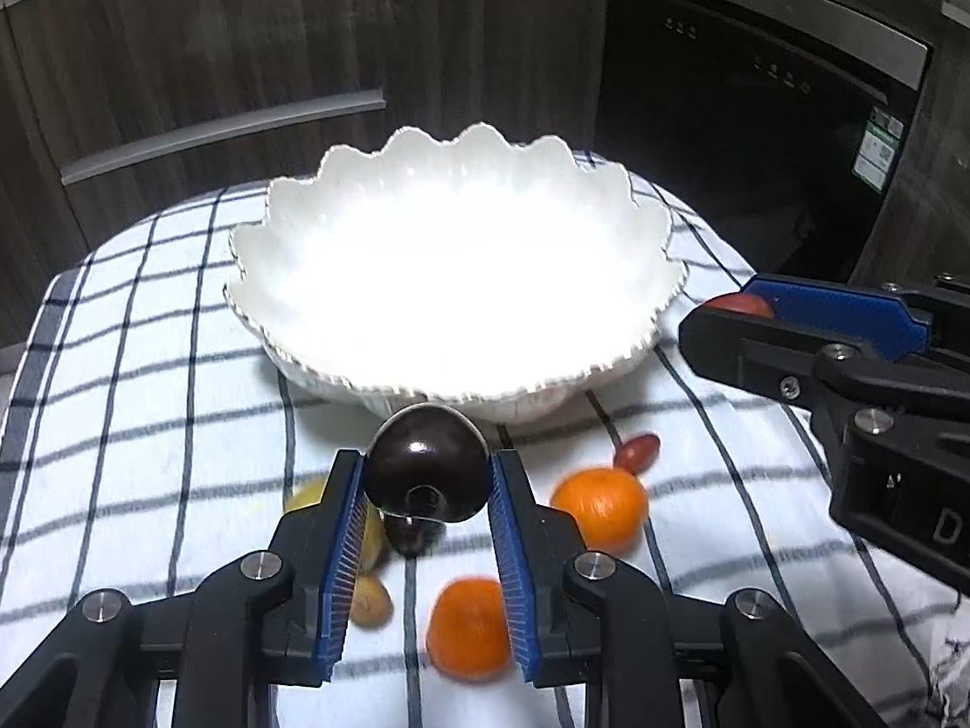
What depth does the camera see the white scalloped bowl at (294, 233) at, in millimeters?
Roughly 373 millimeters

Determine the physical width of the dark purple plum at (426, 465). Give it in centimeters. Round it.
Roughly 3 centimeters

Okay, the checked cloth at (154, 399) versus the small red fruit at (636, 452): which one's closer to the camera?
The small red fruit

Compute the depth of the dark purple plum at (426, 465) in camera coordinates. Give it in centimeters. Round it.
Roughly 11 centimeters

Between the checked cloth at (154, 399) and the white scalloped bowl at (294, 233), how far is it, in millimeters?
Roughly 152 millimeters

